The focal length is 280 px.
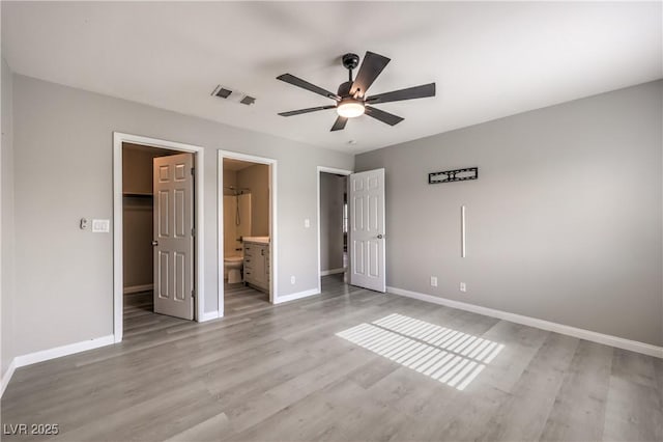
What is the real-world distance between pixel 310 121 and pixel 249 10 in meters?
1.90

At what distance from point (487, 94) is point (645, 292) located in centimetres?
243

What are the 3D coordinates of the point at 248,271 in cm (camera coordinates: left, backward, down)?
(159, -535, 96)

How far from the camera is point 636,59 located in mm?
2285

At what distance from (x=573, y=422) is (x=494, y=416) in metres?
0.47

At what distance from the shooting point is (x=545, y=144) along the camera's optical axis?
3.23 m

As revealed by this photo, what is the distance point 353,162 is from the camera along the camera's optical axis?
5461 millimetres

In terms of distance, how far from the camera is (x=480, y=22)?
1861 mm

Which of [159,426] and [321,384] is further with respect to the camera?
[321,384]

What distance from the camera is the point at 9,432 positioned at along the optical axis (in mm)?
1672

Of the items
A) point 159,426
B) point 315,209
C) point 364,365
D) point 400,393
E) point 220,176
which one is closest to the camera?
point 159,426

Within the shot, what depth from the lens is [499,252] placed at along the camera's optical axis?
142 inches

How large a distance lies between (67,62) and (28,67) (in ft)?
1.30

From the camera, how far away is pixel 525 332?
3.14m

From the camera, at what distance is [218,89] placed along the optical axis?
2756 millimetres

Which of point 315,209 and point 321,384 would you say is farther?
point 315,209

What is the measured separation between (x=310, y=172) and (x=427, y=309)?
9.16 ft

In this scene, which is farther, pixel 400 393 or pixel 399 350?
pixel 399 350

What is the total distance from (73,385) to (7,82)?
250 centimetres

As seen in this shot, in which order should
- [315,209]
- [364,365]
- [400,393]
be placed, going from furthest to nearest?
[315,209]
[364,365]
[400,393]

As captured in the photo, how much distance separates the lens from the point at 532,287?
10.9 ft

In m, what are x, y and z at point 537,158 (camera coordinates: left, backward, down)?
(-2.42, -3.29, -0.74)

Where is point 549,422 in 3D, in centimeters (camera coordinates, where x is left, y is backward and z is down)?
(-137, -175, 126)
